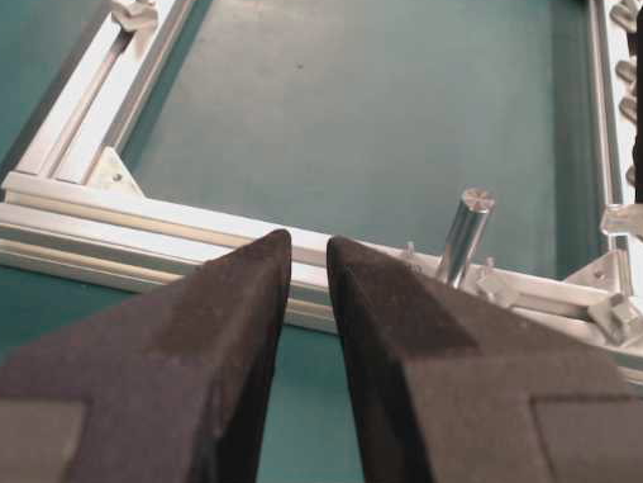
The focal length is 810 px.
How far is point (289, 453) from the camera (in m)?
0.312
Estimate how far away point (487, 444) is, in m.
0.069
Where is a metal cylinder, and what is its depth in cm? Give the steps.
Pixel: (476, 204)
Edges: (450, 231), (479, 243)
Span in the image = √((479 − 450)² + (243 − 231)²) = 31 px
Actual span ≈ 1.2 cm
Distance = focal length × actual span ÷ span in the image = 810 × 1.2 ÷ 31 = 31.4 cm
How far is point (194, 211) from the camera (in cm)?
35.7
